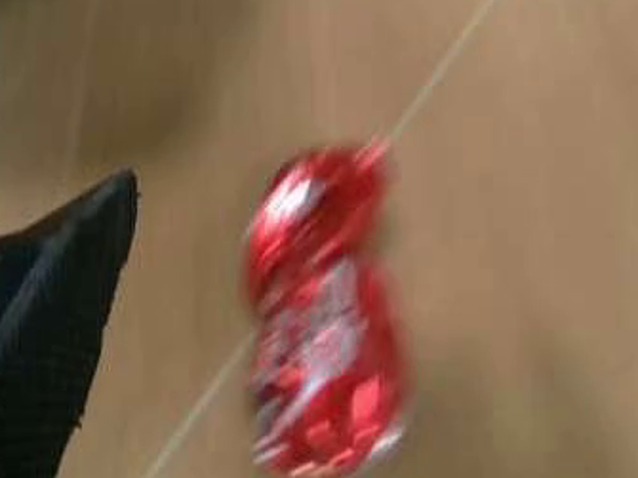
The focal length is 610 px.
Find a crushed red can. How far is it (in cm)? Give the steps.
Location: (330, 385)
Opposite edges: (257, 314), (388, 308)
Span in the image = sqrt((388 - 257)**2 + (314 - 308)**2) = 131 px
True span ~ 5.3 cm
Depth = focal length * true span / span in the image = 610 * 5.3 / 131 = 24.7 cm
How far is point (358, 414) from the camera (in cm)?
22.7
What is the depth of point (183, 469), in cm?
25.9
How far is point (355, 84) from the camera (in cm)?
34.4
